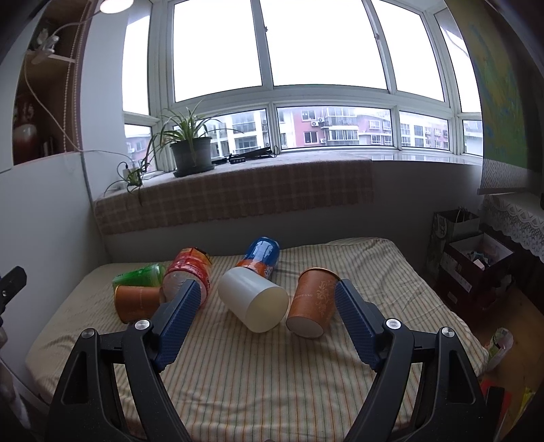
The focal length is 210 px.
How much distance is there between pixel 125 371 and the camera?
19.0 centimetres

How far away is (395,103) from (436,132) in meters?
0.471

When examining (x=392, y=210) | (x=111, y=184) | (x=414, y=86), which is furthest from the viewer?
(x=414, y=86)

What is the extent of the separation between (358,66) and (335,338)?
157.0cm

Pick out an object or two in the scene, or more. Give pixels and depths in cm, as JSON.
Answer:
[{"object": "plaid-covered windowsill", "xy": [238, 190], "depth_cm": 55.1}, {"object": "blue can", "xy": [260, 255], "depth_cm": 37.0}, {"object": "potted plant", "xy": [190, 156], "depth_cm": 61.2}, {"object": "orange paper cup", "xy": [315, 308], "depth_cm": 23.9}, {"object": "white cup", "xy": [253, 303], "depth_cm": 24.7}]

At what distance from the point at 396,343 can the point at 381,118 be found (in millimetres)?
1549

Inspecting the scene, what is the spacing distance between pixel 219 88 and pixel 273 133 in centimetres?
45.8

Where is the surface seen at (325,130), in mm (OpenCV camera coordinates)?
(370, -616, 1211)

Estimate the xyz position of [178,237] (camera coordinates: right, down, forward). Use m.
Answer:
(-0.269, 0.033, 0.591)

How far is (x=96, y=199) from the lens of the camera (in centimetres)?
56.3

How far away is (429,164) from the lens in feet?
1.720

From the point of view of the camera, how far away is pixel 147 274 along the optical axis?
336 mm

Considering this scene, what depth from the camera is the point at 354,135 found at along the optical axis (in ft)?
4.007

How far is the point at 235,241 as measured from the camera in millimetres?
596

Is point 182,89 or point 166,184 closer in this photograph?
point 166,184

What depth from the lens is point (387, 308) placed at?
267 millimetres

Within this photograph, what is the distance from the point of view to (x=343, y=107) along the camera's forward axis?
115.1cm

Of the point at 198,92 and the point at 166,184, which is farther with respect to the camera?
the point at 198,92
